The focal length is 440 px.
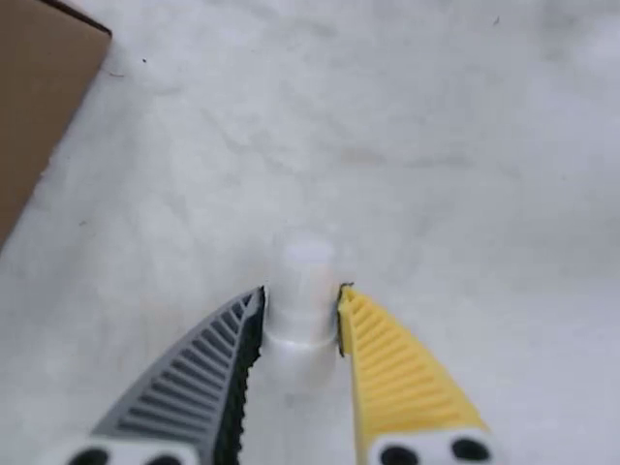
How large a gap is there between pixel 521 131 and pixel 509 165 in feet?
0.039

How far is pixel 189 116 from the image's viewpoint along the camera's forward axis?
167mm

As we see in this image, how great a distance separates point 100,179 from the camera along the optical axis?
17.3 centimetres

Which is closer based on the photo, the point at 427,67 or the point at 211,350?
the point at 211,350

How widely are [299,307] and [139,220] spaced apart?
0.285 feet

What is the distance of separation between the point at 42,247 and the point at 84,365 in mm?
51

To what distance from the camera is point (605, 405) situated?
15.1cm

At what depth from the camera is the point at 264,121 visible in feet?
0.532

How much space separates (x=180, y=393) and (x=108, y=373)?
109 millimetres

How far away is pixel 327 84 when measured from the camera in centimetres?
15.8

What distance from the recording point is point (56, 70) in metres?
0.145

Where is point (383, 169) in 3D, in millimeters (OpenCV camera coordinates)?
(27, -23, 157)

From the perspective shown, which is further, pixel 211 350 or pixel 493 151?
pixel 493 151

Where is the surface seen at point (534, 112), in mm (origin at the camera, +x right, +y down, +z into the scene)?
(76, -41, 149)

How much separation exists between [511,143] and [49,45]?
153 millimetres

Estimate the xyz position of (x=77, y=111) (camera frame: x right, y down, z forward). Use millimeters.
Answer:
(-91, -48, 173)

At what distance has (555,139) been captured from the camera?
14.8 cm

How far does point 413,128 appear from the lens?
0.155 m

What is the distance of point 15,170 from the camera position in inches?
6.33

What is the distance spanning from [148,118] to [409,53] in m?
0.100
